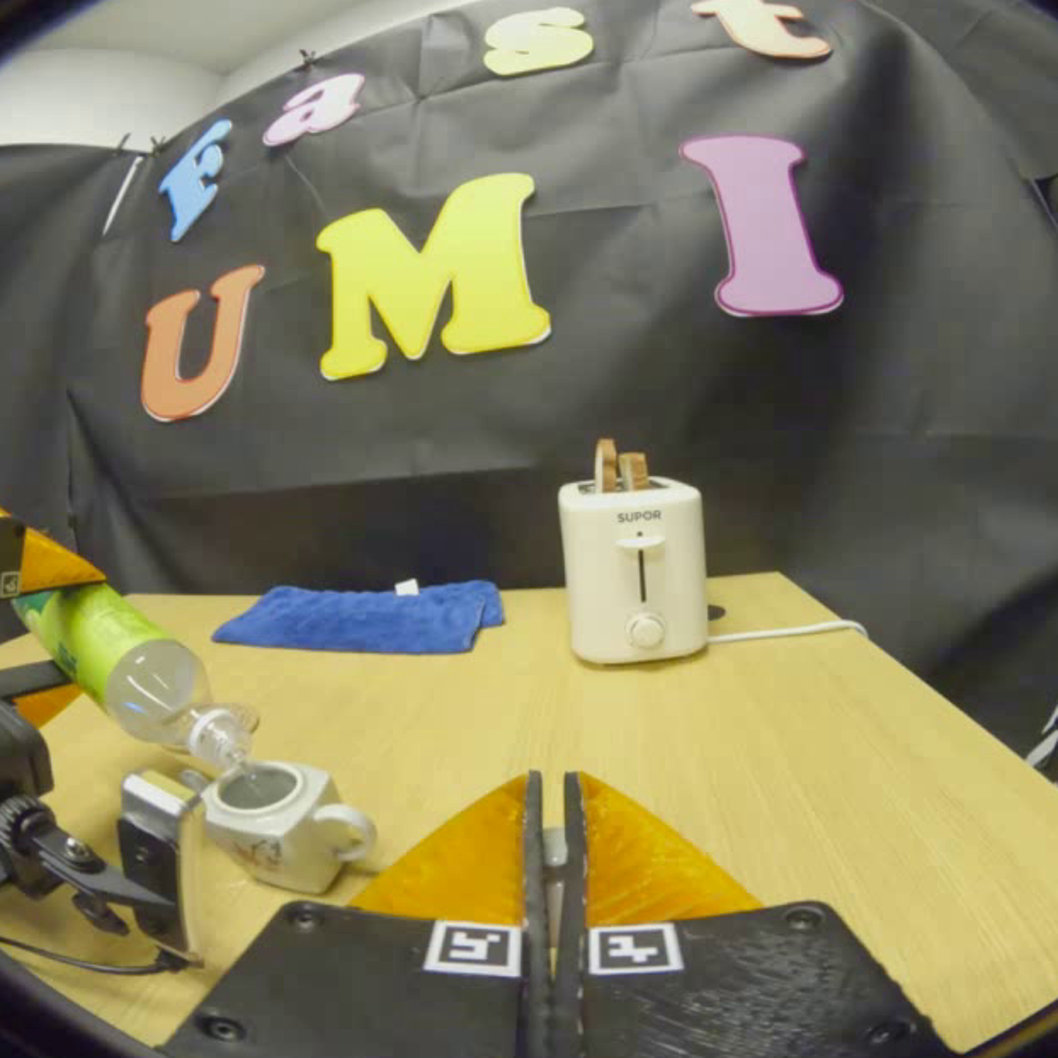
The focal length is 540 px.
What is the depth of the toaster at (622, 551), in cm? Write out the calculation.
Actual size: about 11.9 cm
Edge pixels: (563, 556), (705, 545)
Size in the image = sqrt((705 - 563)^2 + (556 - 545)^2) = 142 px
Depth = focal length * actual size / size in the image = 540 * 11.9 / 142 = 45.3 cm
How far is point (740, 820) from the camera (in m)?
0.226
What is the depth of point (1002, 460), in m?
0.482
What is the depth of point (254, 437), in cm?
73.5
